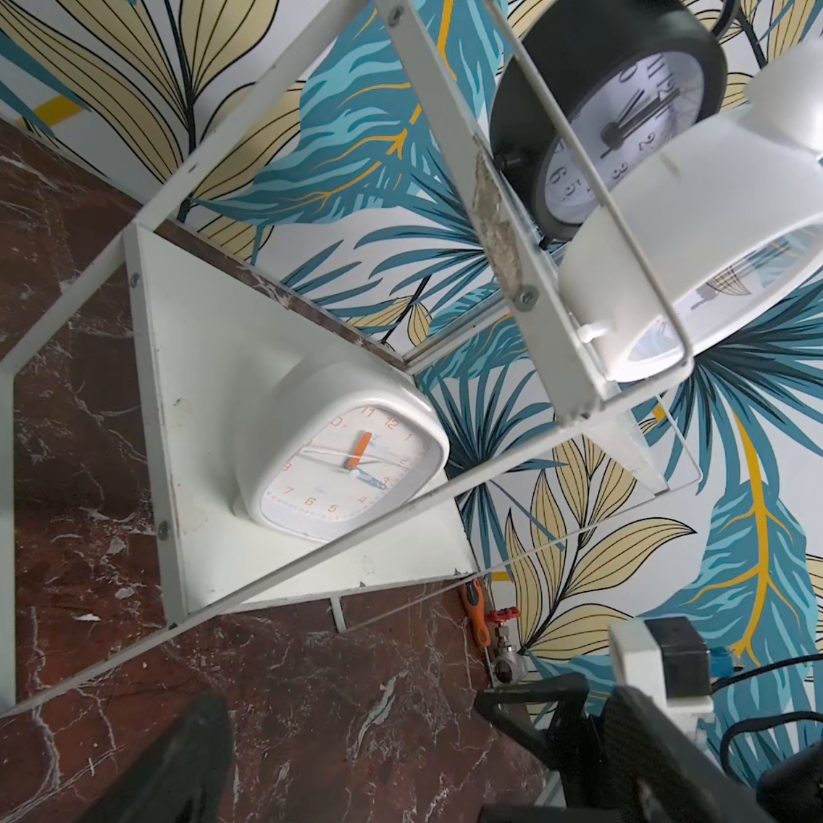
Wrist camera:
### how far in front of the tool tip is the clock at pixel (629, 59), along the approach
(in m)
About 0.150 m.

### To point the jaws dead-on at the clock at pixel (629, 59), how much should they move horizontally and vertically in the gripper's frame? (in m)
Right by 0.076 m, up by 0.121 m.

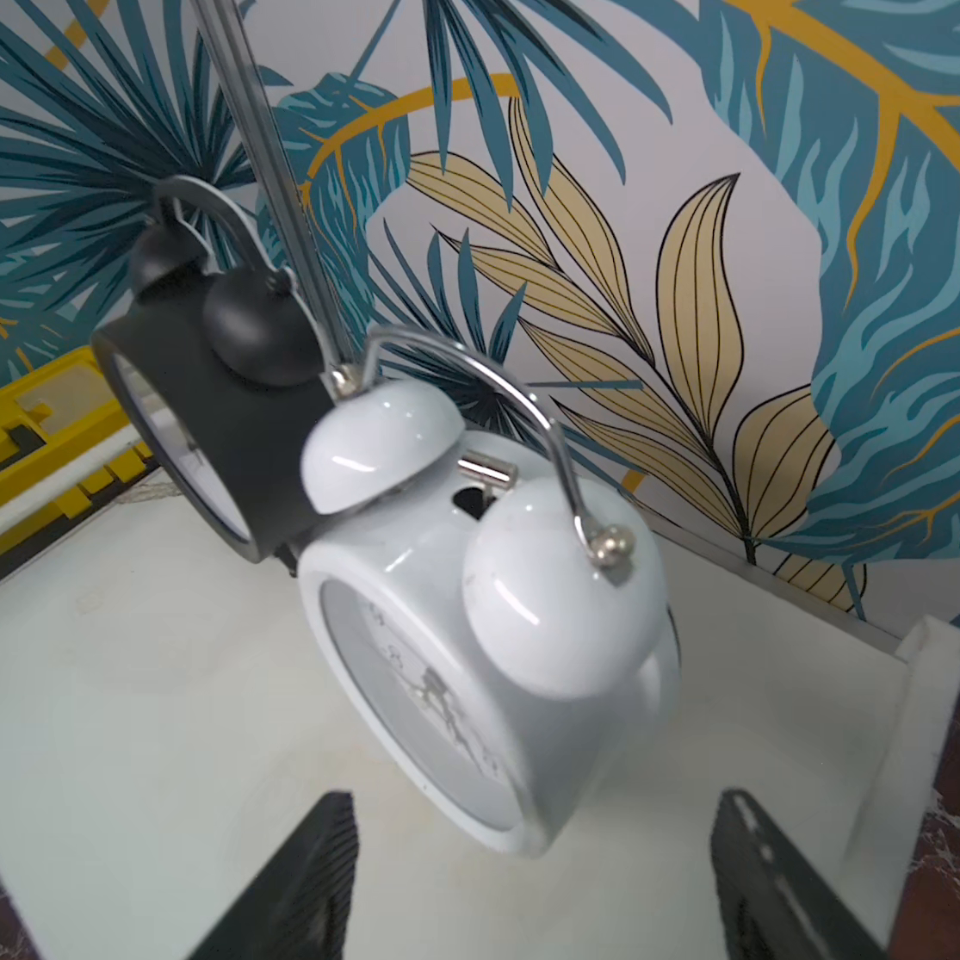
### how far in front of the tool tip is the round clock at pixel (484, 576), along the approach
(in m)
About 0.017 m.

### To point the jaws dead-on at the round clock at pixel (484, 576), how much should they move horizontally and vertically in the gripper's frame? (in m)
Left by 0.008 m, up by 0.033 m.

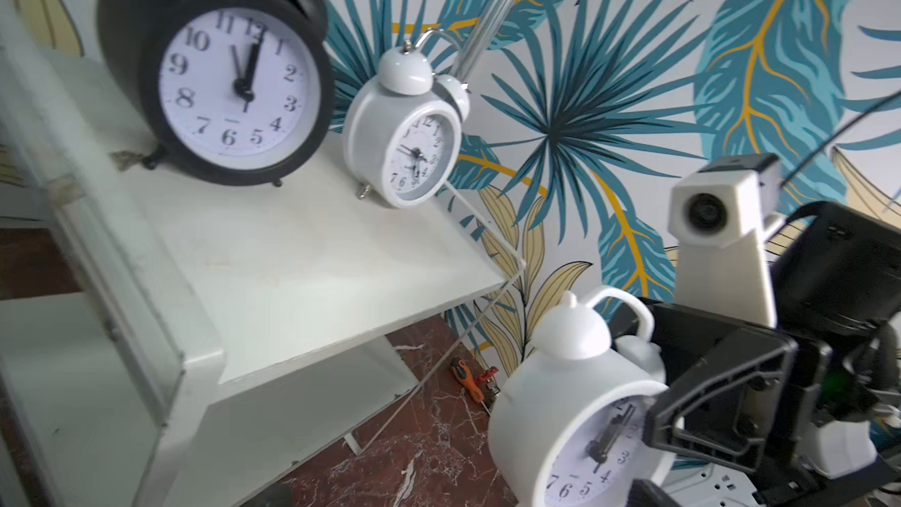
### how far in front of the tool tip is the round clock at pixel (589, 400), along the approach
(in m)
About 0.045 m.

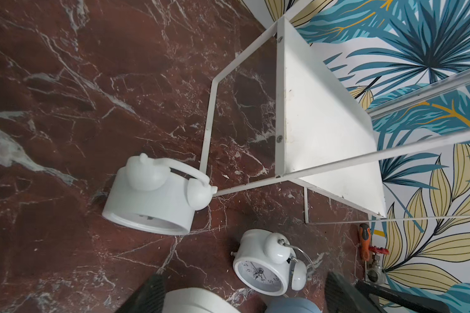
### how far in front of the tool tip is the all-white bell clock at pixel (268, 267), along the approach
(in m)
About 0.121 m.

